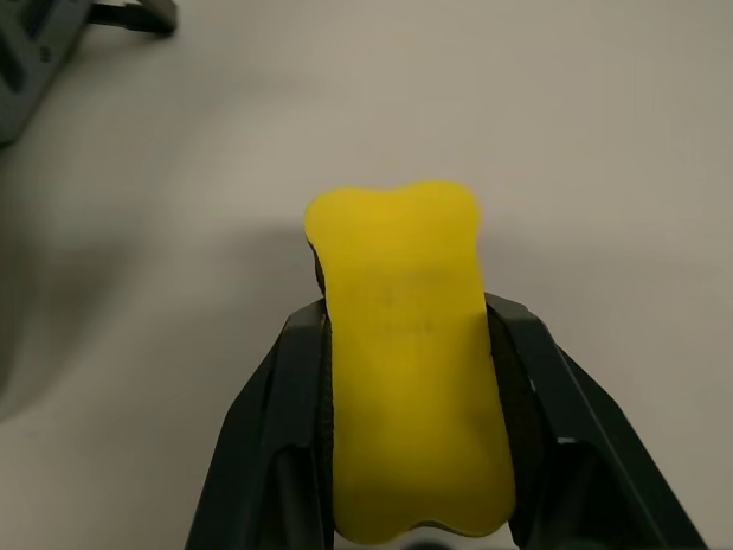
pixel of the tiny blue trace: No tiny blue trace in this image.
depth of the surface at x=526, y=378: 6.8 centimetres.
lens-to-surface at x=10, y=401 distance: 12.2 centimetres.
the small bright yellow foam eraser depth value: 8.0 centimetres.
